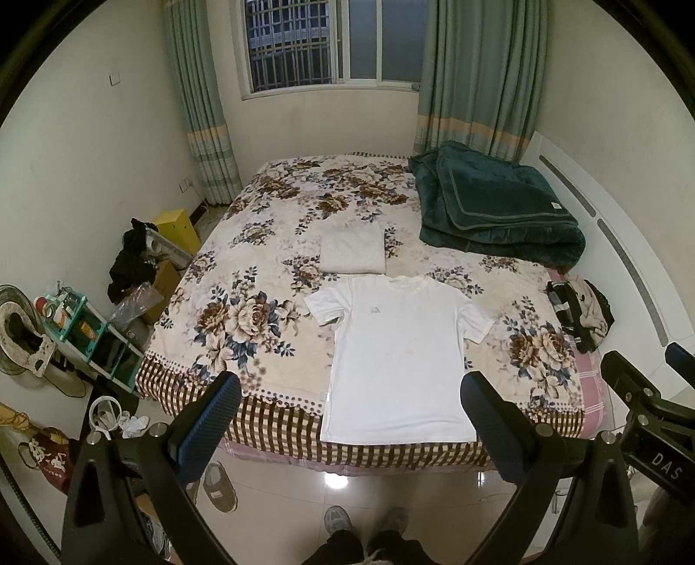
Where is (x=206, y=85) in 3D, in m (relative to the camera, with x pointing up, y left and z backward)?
(1.504, 1.024, -1.270)

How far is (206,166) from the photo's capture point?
1.828 meters

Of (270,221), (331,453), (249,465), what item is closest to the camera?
(331,453)

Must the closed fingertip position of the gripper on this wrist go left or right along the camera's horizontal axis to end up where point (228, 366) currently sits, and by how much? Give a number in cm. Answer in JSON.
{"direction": "left", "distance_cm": 37.2}

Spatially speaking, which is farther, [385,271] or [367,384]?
[385,271]

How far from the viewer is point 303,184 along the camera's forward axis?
1.403 meters

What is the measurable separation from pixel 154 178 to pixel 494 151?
2.484m

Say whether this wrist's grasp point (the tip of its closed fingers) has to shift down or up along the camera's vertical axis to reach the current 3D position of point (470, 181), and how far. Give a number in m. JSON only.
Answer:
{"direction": "up", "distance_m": 0.492}

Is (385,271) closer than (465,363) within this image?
No

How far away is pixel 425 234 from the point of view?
107.0 centimetres

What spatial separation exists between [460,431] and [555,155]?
158.6 cm

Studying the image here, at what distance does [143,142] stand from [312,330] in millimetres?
1798

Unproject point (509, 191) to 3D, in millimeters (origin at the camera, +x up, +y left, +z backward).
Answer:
(431, -677, -910)

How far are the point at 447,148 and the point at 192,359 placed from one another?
1529 mm

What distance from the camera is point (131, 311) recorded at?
3.775 feet

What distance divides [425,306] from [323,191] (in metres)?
0.848

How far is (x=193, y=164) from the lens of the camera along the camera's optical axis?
1.821 m

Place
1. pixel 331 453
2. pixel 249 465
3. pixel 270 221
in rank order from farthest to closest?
pixel 270 221
pixel 249 465
pixel 331 453

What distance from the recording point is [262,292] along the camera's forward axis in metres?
0.932

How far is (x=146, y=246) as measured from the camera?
1243 mm

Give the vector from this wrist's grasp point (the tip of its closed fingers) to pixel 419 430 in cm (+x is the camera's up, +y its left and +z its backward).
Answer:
(-32.7, -19.0, -49.0)

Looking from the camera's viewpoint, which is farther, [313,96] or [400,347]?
[313,96]

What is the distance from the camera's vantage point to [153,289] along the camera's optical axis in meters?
1.273

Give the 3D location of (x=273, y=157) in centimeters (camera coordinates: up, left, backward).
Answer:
(109.9, 59.9, -188.6)

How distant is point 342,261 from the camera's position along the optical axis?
959mm

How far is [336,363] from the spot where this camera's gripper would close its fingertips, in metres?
0.637

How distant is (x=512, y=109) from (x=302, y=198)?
61.16 inches
